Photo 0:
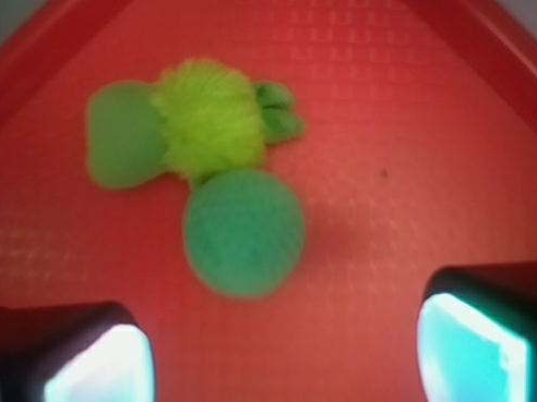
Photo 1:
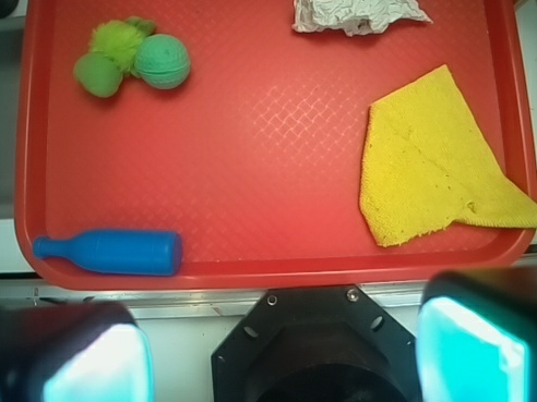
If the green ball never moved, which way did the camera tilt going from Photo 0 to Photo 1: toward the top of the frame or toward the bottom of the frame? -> Toward the bottom of the frame.
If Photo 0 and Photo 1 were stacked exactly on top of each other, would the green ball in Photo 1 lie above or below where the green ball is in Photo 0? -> Above.
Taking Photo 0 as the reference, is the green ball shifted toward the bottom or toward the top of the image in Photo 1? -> Toward the top.
